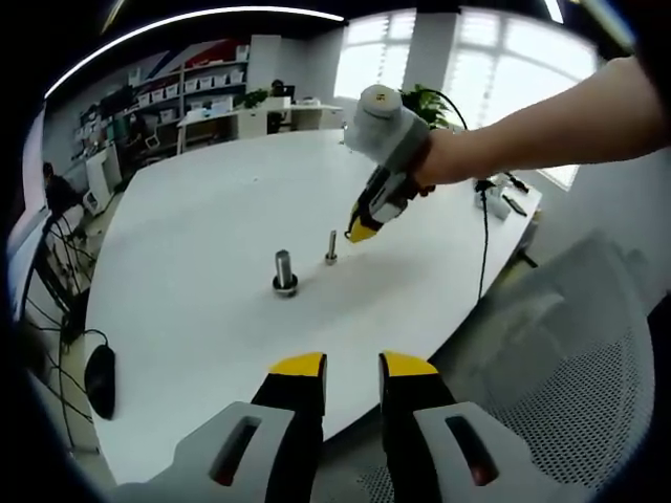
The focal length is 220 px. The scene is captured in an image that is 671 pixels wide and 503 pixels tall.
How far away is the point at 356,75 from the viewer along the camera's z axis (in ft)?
9.492

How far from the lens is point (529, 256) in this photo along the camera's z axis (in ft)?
6.043

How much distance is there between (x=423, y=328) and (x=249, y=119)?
2.984 meters

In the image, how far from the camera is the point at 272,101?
238.3cm

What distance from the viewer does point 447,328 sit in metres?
0.289

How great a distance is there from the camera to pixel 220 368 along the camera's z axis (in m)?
0.204

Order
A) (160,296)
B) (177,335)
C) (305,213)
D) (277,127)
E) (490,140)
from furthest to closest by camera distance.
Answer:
1. (277,127)
2. (305,213)
3. (160,296)
4. (177,335)
5. (490,140)

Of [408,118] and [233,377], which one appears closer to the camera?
[408,118]

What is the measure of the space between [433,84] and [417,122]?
2.827m

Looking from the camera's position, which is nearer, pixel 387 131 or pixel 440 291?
pixel 387 131

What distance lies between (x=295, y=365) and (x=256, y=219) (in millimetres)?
392

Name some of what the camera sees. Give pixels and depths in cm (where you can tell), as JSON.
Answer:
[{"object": "potted plant", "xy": [423, 104], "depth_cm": 77.3}, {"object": "black cable", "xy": [485, 248]}, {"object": "grey mesh chair", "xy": [593, 345]}, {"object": "thicker bolt", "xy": [283, 272], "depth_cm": 27.5}, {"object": "black mouse", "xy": [102, 379]}]

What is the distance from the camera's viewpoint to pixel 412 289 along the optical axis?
339mm

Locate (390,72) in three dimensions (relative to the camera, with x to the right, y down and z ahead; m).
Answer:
(0.612, -2.729, 2.427)

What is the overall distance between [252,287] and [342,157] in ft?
2.135

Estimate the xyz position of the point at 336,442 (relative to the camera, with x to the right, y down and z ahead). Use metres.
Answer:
(-0.014, 0.192, 0.169)

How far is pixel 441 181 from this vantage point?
21.2cm

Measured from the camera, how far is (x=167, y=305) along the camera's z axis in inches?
9.57
